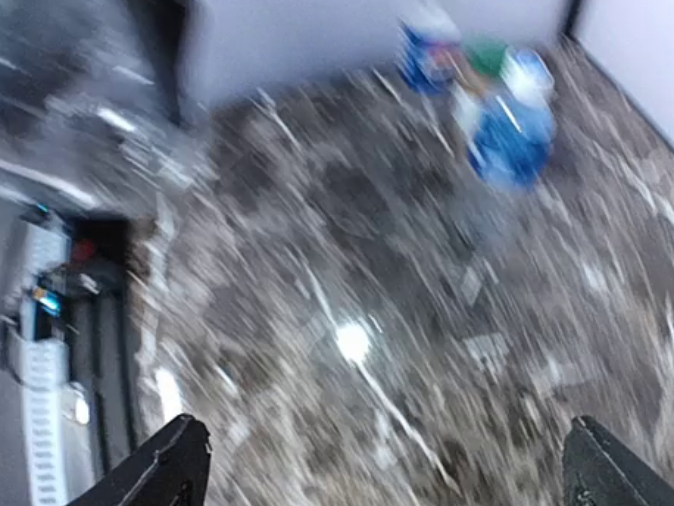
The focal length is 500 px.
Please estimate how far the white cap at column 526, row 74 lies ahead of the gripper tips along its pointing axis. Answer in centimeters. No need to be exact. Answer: 32 centimeters.
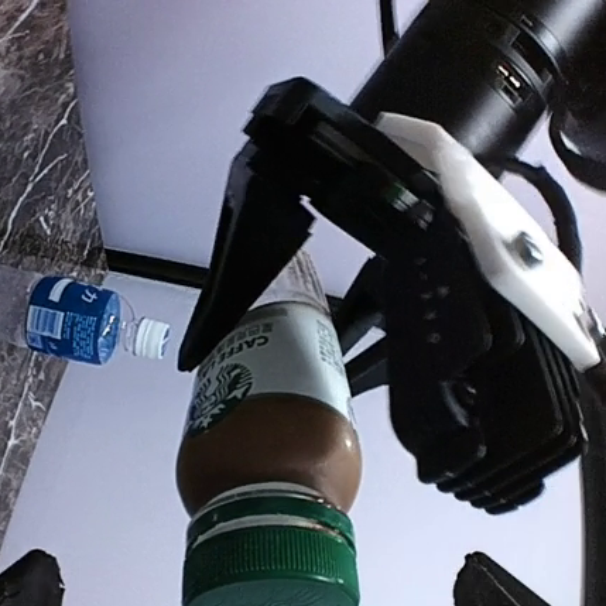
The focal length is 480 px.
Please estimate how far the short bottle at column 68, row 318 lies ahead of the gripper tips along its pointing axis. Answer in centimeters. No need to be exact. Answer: 27 centimeters.
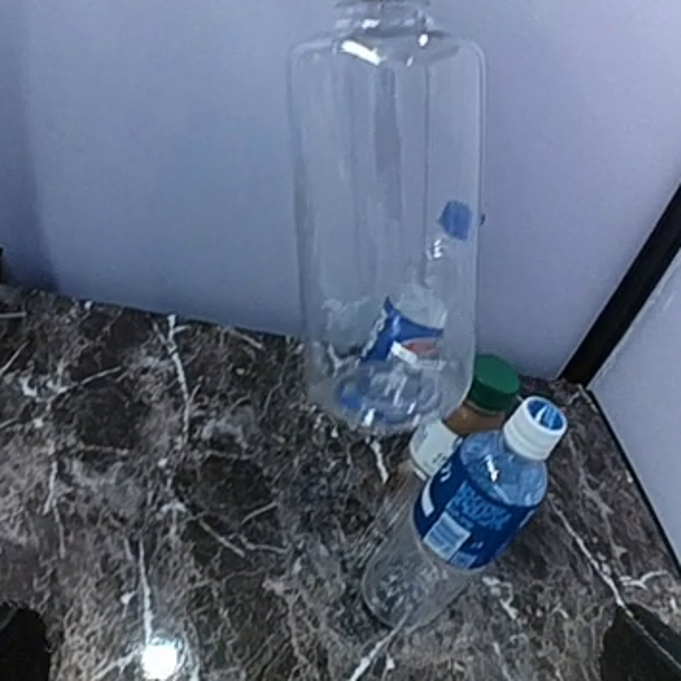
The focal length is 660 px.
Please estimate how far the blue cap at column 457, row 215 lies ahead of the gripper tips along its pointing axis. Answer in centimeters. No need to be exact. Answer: 16 centimeters.
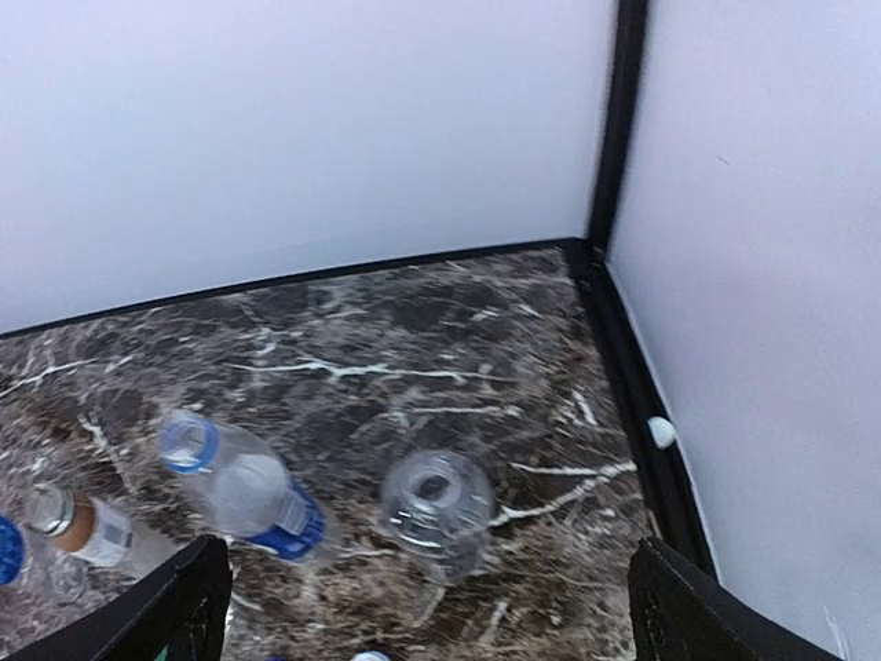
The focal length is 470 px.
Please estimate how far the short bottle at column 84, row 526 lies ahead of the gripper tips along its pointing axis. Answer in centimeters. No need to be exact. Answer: 12 centimeters.
